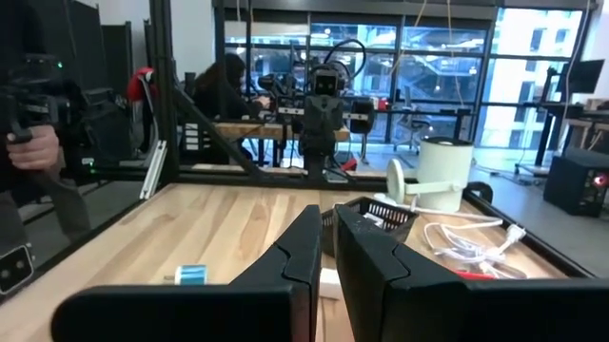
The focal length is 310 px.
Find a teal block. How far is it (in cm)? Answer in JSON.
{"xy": [191, 275], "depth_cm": 37.0}
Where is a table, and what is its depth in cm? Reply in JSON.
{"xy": [238, 130], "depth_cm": 174.1}
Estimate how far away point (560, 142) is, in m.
3.448
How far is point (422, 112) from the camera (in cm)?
441.3
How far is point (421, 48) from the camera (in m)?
4.472
